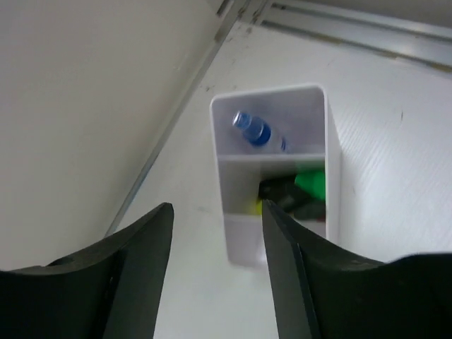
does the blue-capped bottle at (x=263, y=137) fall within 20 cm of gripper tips yes
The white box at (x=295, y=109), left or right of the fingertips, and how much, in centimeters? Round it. 6 cm right
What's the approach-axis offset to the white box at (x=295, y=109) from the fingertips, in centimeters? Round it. 10 cm
